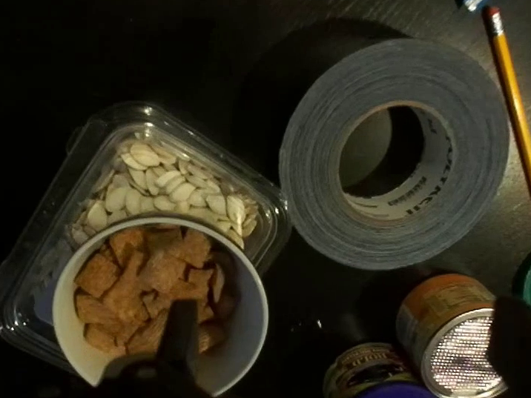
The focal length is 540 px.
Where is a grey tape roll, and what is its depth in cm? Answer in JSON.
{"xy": [387, 230], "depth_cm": 37.9}
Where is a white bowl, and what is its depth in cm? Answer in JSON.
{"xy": [226, 362], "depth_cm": 31.7}
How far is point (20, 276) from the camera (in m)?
0.34
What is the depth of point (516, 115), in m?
0.40
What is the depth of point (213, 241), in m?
0.31
